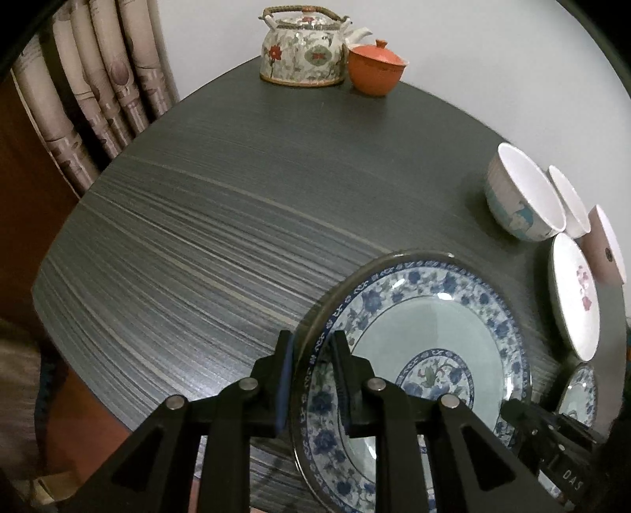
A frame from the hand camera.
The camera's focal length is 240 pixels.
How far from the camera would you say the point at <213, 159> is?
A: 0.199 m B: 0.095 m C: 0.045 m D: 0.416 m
A: 0.199 m
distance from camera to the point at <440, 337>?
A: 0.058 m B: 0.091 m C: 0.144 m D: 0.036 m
C: 0.144 m
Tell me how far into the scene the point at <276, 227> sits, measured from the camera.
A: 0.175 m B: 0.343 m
A: 0.175 m
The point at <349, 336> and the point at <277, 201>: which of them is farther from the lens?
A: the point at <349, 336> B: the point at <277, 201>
B: the point at <277, 201>
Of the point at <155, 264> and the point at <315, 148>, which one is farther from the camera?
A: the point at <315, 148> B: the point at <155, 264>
A: the point at <315, 148>
